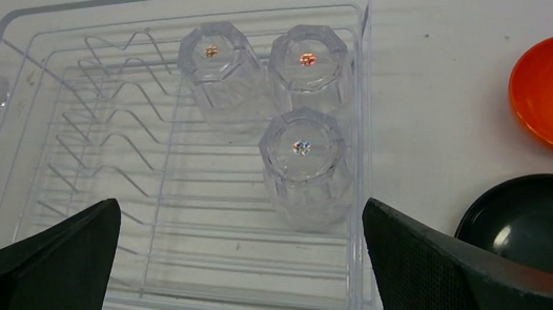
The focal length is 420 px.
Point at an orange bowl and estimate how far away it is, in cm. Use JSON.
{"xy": [540, 76], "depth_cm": 35.6}
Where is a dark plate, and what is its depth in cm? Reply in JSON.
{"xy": [517, 222], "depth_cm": 33.6}
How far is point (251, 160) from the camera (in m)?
0.438
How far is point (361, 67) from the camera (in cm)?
43.7
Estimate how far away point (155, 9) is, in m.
0.559
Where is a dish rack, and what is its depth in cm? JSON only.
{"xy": [101, 122], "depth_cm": 50.8}
